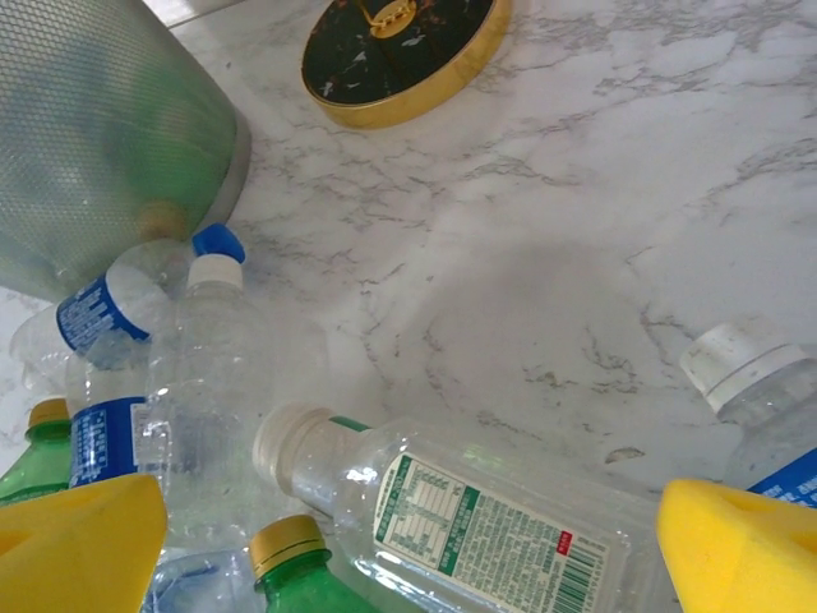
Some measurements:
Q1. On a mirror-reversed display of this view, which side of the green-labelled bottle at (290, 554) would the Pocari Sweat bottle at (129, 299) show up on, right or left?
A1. Right.

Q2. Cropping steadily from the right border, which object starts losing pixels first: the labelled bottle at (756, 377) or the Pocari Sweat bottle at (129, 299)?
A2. The labelled bottle.

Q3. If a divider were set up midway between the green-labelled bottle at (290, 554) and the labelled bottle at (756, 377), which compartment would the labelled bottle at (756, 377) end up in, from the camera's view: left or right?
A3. Right.

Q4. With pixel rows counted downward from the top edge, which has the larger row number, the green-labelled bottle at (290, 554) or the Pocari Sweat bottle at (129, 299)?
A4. The green-labelled bottle.

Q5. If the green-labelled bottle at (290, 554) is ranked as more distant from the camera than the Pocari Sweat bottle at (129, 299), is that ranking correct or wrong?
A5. Wrong.

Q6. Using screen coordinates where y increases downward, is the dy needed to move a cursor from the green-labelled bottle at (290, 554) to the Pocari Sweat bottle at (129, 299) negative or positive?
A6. Negative.

